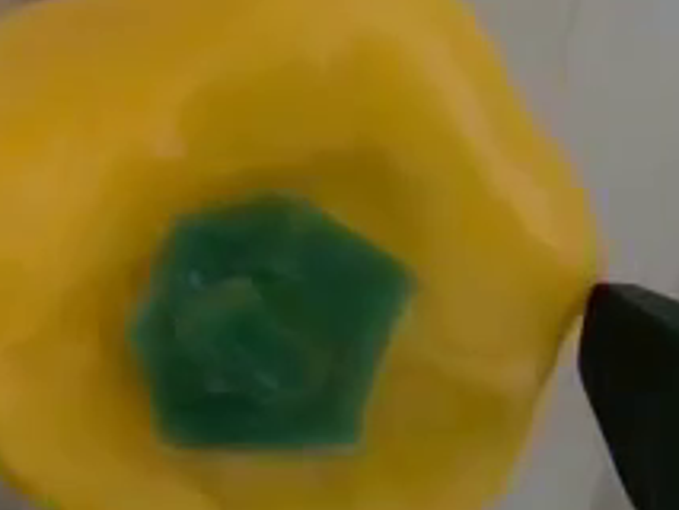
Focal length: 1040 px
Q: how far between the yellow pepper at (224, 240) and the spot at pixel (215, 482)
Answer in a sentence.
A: It's about 2.9 centimeters.
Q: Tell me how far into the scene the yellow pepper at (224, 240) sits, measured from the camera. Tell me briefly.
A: Depth: 10.8 centimeters.
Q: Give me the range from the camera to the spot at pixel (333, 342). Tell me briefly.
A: 11.4 centimeters.
